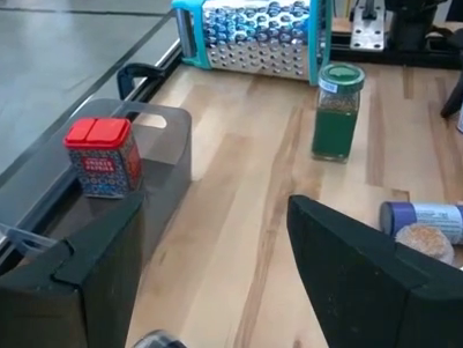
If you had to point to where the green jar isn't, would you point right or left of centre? left
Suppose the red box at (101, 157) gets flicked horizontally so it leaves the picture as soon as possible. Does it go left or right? left
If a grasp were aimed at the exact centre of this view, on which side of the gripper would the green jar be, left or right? right
